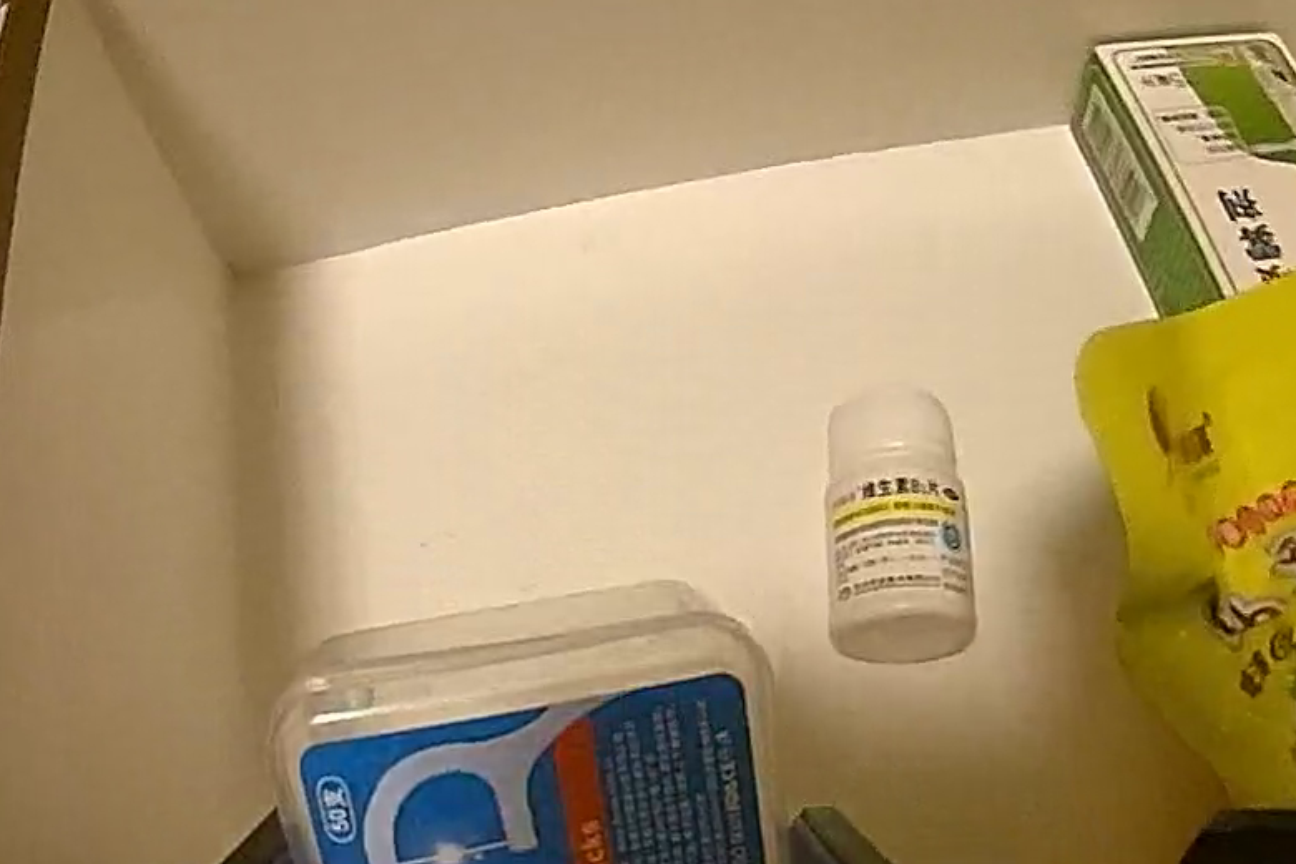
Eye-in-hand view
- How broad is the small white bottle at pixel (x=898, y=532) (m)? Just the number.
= 0.027
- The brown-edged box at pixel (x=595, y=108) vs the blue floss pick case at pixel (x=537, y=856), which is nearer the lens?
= blue floss pick case
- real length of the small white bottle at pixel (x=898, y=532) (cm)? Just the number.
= 5.4
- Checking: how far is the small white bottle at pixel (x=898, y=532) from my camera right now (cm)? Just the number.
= 22.3
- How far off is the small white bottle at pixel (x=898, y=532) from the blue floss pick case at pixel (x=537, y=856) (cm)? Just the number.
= 11.8
